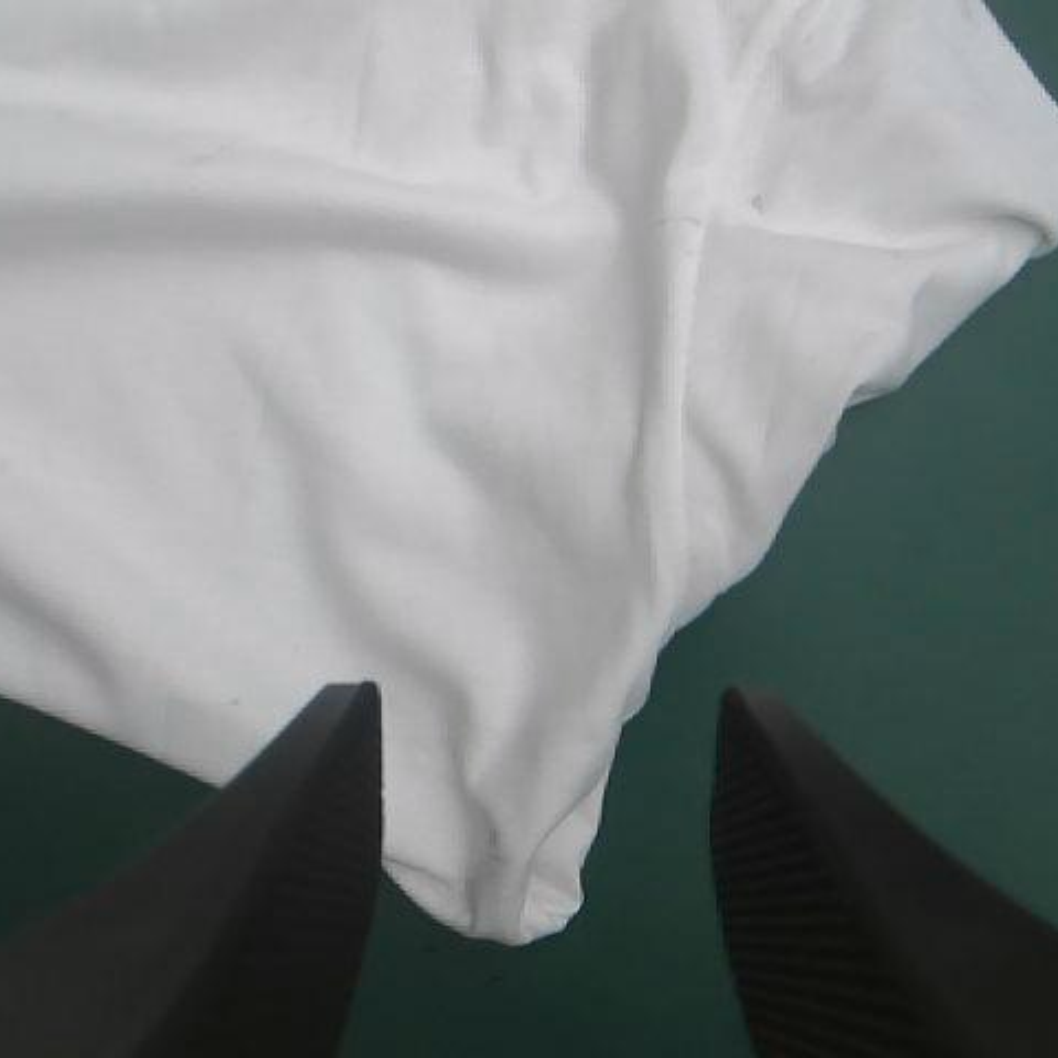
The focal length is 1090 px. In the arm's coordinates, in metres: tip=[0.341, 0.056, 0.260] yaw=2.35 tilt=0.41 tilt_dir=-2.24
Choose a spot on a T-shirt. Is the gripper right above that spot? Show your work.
T-shirt: pixel (296, 347)
Going straight down, the gripper lands at: (570, 625)
Gap right in the image ≈ -0.078 m
Gap up in the image ≈ 0.075 m
Image right, in the arm's axes = (cos(yaw), sin(yaw)) = (cos(2.35), sin(2.35)) = (-0.703, 0.711)
Image up, in the arm's axes = (-sin(yaw), cos(yaw)) = (-0.711, -0.703)
Move = gap right * image right + gap up * image up = -0.078 * (-0.703, 0.711) + 0.075 * (-0.711, -0.703) = (0.002, -0.108) m
Target = tip + move = (0.341, 0.056) + (0.002, -0.108) = (0.343, -0.052) m
Distance to move = sqrt(0.002^2 + (-0.108)^2) = 0.108 m
Lined up (within 0.02 m)? 0.108 >= 0.02, so no
